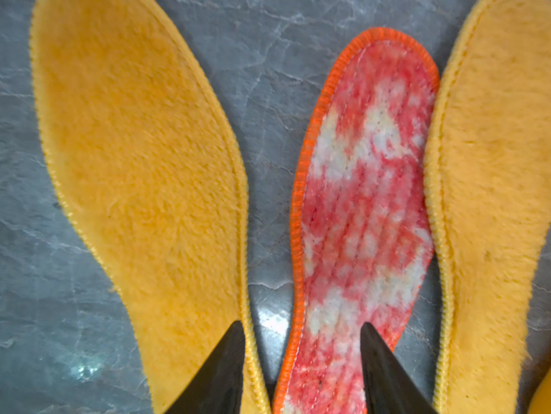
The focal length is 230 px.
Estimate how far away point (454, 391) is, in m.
0.121
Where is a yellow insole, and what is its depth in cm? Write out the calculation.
Pixel: (141, 150)
Endpoints: (76, 228), (245, 179)
Apparent size = √((245 - 76)² + (228 - 179)²) = 176 px
Real size ≈ 7.4 cm
Depth = focal length · real size / apparent size = 230 · 7.4 / 176 = 9.7 cm
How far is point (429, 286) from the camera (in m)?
0.118
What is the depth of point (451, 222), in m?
0.110
